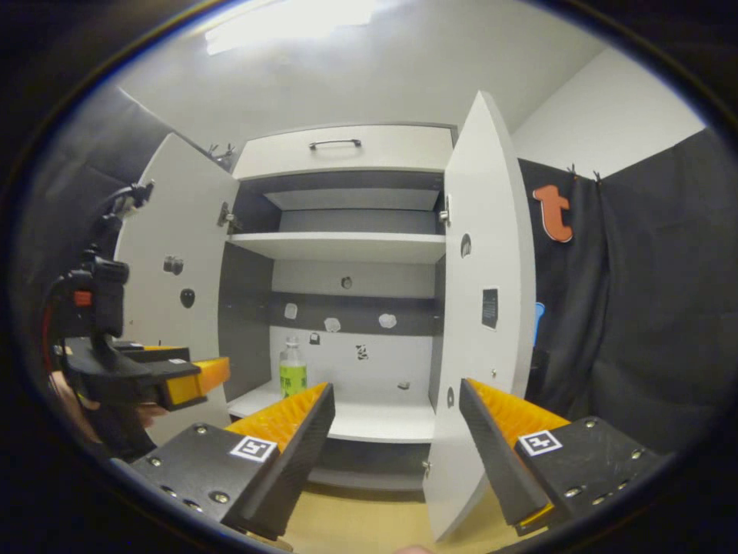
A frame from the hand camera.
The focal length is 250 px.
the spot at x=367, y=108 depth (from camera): 1.579 m.
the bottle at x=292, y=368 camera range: 0.473 m.
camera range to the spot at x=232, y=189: 0.468 m.
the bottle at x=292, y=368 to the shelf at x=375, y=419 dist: 0.253 m.
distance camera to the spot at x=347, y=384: 0.696 m.
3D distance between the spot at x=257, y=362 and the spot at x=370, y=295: 0.407 m.
